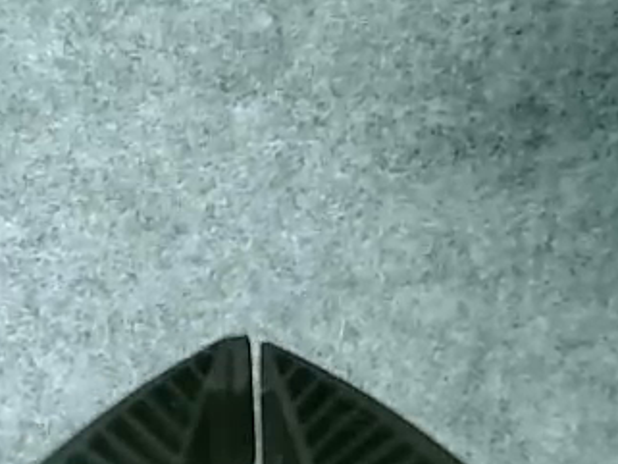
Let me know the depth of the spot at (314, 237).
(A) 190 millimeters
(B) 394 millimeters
(A)
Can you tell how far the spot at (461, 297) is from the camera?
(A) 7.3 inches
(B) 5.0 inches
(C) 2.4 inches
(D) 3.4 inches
(A)
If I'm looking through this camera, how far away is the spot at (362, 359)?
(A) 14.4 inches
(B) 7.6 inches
(B)
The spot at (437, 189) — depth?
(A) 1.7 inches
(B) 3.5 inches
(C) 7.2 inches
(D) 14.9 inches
(C)
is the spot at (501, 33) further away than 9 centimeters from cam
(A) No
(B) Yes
(B)
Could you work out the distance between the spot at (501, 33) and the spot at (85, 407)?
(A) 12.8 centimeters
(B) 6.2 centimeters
(A)
